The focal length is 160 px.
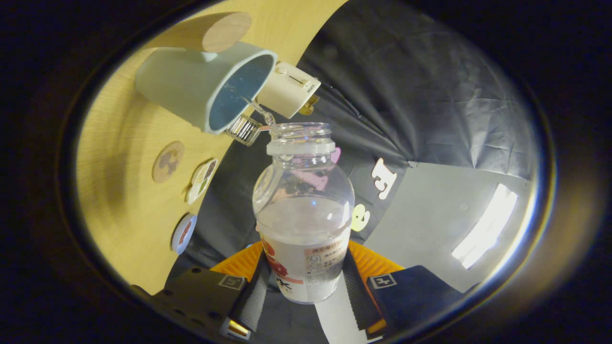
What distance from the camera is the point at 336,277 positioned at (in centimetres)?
10.7

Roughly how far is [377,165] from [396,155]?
0.268 meters

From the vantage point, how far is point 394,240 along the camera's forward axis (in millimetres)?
1370

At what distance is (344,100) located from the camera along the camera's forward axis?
87.3 centimetres

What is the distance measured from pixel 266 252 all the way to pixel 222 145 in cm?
43.5

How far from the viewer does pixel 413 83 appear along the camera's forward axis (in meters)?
0.526

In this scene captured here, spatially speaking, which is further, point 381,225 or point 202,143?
point 381,225

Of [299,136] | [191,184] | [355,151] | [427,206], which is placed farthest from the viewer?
[427,206]

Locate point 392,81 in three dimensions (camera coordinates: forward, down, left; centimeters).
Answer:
(58.3, -58.1, -43.3)

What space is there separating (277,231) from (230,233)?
0.852 m

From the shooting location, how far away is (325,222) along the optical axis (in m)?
0.083

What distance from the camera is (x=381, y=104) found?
0.796 m

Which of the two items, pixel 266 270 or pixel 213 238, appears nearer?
pixel 266 270

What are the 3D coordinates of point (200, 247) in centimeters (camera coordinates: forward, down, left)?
(65.7, 46.4, 63.6)

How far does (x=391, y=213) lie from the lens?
141.3cm

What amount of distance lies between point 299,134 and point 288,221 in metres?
0.056

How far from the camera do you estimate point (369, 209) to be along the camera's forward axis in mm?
1223
